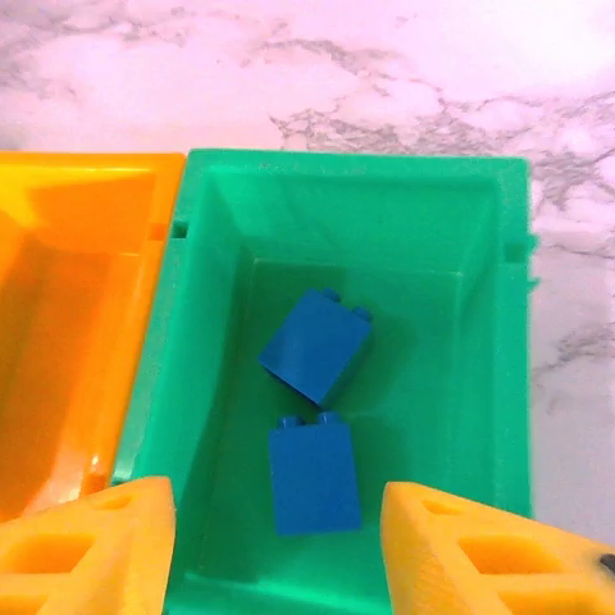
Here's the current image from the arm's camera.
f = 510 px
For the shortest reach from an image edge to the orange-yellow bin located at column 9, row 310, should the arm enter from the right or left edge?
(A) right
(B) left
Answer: B
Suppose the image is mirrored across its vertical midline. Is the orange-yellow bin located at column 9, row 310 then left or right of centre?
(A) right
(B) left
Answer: A
